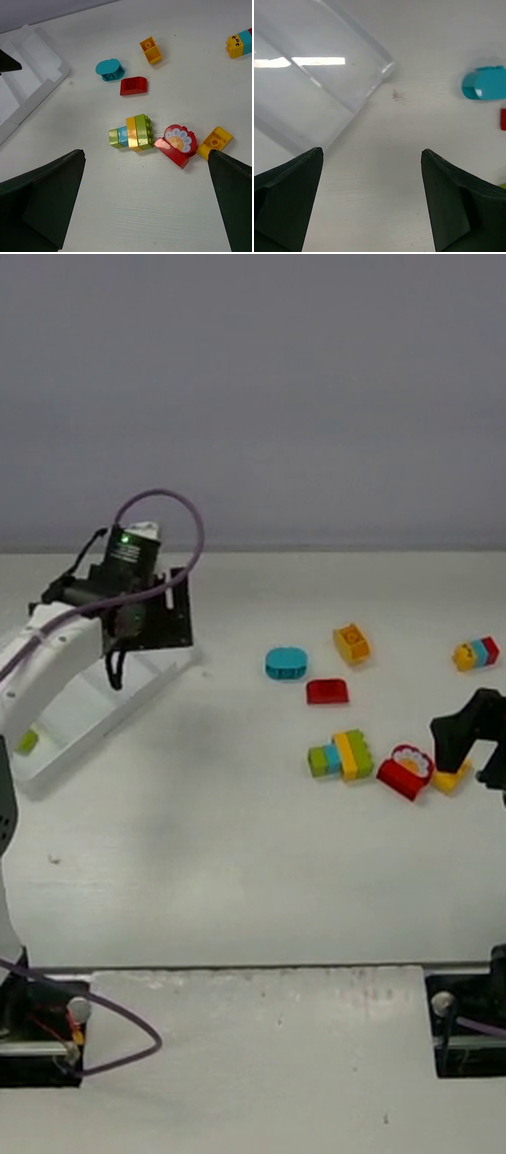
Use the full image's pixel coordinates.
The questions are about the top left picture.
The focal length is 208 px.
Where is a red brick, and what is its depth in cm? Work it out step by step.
Location: (133, 85)
Edge pixels: (120, 87), (147, 83)
Size in pixels = √((147 - 120)² + (87 - 83)²) = 27 px
Actual size ≈ 5.9 cm
Distance from the camera = focal length × actual size / size in pixels = 208 × 5.9 / 27 = 45.5 cm
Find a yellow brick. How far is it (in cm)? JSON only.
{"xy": [214, 142], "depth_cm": 35.8}
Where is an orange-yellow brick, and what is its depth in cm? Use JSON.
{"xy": [150, 50], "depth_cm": 43.6}
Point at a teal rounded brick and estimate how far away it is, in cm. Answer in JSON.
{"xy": [109, 69], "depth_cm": 47.0}
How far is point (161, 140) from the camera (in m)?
0.37
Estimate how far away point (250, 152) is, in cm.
34.7
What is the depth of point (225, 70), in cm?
41.1
